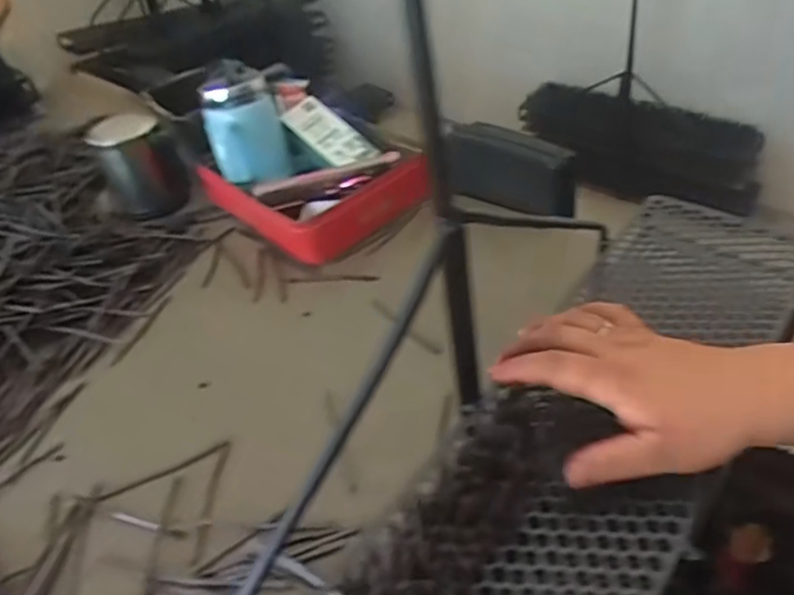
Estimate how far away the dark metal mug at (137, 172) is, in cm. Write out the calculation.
Endpoints: (114, 114), (168, 214)
Real size: about 14.5 cm
Apparent size = sqrt((168 - 114)^2 + (214 - 114)^2) = 114 px
Focal length: about 610 px
Distance from the camera = focal length * real size / apparent size = 610 * 14.5 / 114 = 77.6 cm
